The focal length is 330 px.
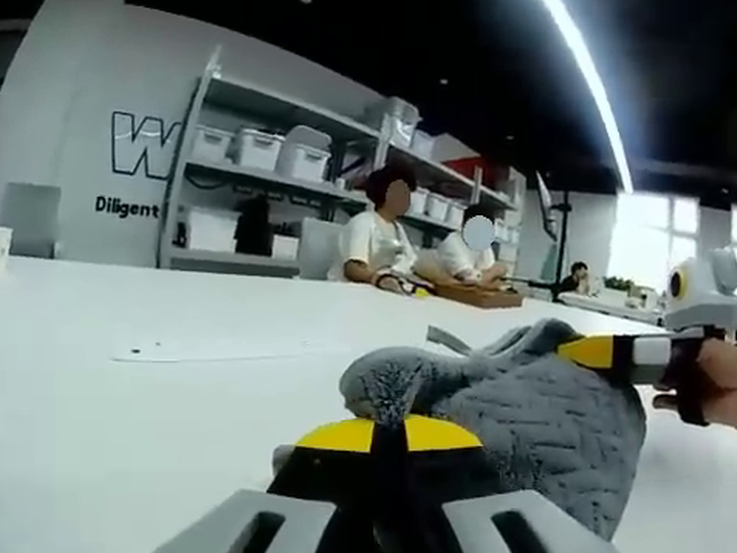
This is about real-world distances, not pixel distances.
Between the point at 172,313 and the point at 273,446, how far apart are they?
0.344 meters

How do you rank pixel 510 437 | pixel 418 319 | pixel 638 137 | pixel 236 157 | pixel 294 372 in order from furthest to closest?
pixel 638 137 > pixel 236 157 > pixel 418 319 > pixel 294 372 > pixel 510 437

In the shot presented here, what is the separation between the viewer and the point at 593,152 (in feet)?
11.895

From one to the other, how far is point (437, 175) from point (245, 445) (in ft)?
11.494

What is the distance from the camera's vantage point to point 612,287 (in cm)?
303.0

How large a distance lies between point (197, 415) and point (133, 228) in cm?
242.8

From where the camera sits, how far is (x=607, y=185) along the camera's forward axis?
4.429 m

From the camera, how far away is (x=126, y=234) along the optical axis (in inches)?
76.16

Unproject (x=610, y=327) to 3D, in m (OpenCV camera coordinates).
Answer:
(0.917, 0.200, 0.988)

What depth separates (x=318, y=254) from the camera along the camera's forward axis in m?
1.794

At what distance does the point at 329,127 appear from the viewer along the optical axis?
2.477 metres

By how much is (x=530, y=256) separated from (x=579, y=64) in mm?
3927

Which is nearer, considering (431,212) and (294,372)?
(294,372)

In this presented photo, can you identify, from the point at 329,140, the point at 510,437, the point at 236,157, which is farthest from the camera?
the point at 329,140

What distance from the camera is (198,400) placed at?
0.783 ft

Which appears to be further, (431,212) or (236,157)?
(431,212)

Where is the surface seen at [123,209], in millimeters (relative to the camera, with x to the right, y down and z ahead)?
(-1816, -475, 1883)

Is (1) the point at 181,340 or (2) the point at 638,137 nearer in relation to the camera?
(1) the point at 181,340

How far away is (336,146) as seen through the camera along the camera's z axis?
300.0 cm

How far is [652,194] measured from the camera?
12.649 ft

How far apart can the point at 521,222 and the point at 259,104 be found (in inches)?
175.83

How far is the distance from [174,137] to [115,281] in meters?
2.060

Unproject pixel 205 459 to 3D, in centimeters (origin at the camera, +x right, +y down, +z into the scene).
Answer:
(-10.8, 11.9, 17.0)
